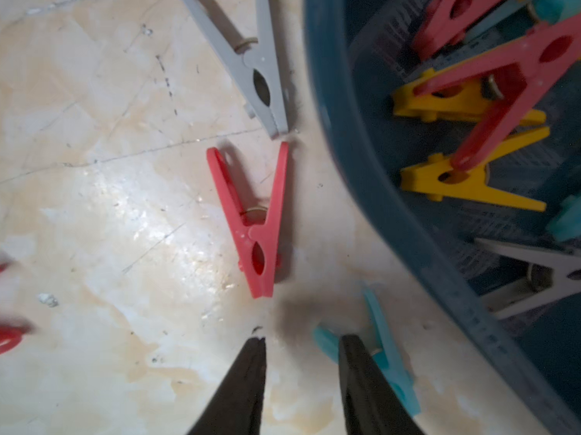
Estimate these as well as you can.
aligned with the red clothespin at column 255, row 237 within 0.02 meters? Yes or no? no
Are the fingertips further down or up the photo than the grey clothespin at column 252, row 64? down
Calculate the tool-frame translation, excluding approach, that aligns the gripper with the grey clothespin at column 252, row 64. 2 centimeters left and 9 centimeters up
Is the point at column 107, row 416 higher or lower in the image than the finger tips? lower
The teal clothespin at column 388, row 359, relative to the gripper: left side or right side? right
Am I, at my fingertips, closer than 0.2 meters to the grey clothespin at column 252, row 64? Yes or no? yes
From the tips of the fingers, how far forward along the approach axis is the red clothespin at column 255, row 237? about 2 centimeters
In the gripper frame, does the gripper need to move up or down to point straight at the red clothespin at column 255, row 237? up
